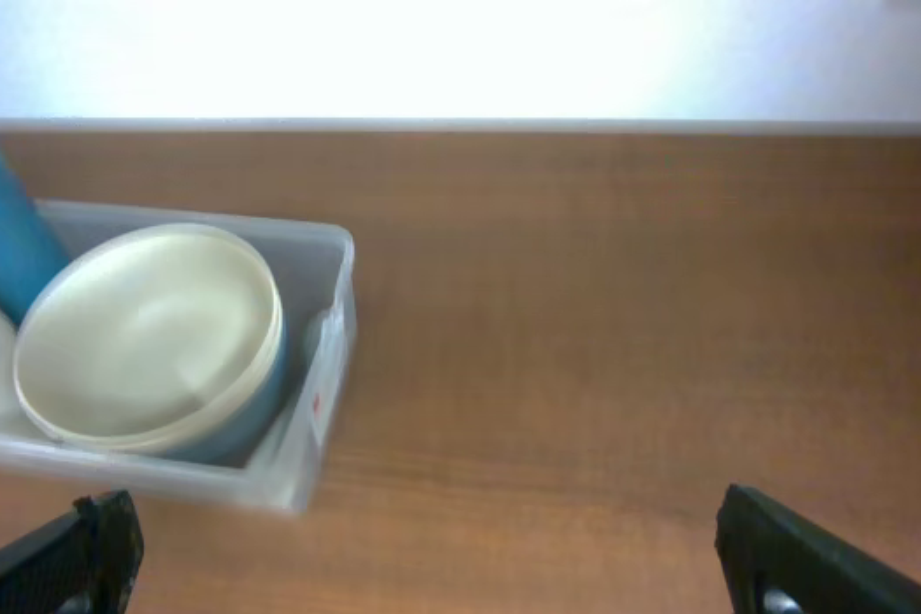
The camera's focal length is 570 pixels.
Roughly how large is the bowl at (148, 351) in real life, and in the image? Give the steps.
True size ≈ 17.2 cm
Opposite edges: (23, 322), (283, 353)
Size in the image = √((283 - 23)² + (353 - 322)²) = 262 px
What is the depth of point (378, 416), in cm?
42.5
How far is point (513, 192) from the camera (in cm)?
56.4
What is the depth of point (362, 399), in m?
0.43
